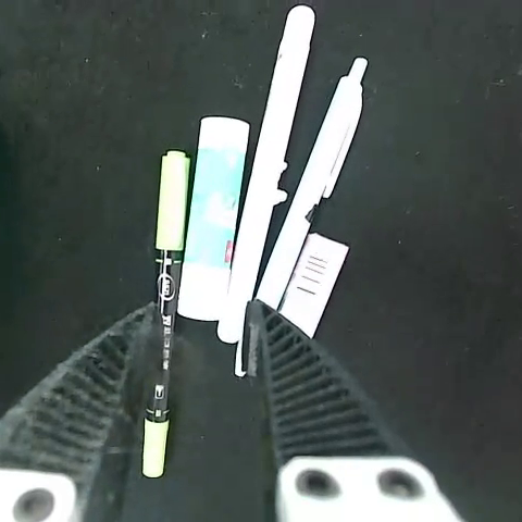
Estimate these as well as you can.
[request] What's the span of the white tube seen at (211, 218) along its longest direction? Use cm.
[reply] About 8.3 cm
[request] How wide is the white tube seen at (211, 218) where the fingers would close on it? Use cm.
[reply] About 2.0 cm
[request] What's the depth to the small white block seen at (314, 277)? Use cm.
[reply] About 21.9 cm
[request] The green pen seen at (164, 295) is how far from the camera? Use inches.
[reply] About 8.1 in
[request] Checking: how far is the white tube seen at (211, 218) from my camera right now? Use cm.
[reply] About 19.9 cm
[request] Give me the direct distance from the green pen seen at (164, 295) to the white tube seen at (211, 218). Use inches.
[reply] About 1.5 in
